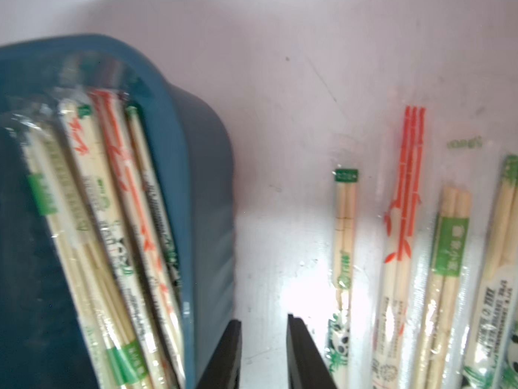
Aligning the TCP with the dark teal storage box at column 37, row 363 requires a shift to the left.
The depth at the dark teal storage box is 18.6 cm.
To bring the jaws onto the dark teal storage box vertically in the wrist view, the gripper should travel 10.3 cm down.
